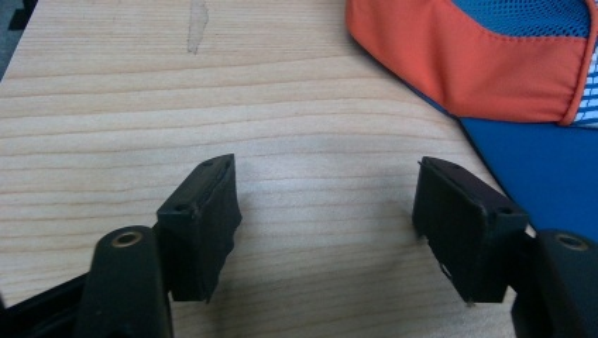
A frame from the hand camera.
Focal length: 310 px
1. Estimate how far from the lens the cap located at 494,64 is. [centimeters]
11.3 centimeters from the camera.
2. What is the true 3D distance from pixel 547,57 to the cap located at 494,64, in centimeters?
Straight line: 1.6 centimeters.
3. Need depth of pixel 68,86 from the camera. [centimeters]
Close to 12.9 centimeters.
